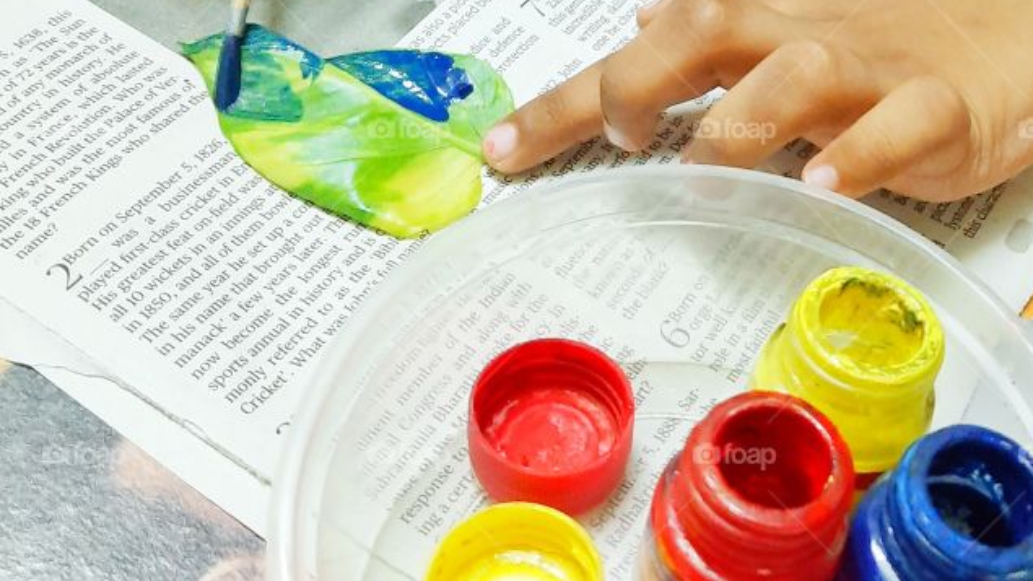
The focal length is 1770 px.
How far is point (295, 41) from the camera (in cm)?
36.3
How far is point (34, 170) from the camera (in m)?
0.33
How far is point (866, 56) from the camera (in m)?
0.34
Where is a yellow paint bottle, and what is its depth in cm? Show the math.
Location: (859, 360)
Endpoints: (820, 274), (903, 449)
Apparent size = sqrt((903 - 820)**2 + (449 - 274)**2) = 194 px
True size ~ 3.3 cm
Depth = focal length * true size / apparent size = 1770 * 3.3 / 194 = 30.1 cm
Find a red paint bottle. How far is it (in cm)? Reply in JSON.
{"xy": [742, 541], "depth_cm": 26.9}
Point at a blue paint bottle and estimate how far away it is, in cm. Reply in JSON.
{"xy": [939, 567], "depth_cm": 26.3}
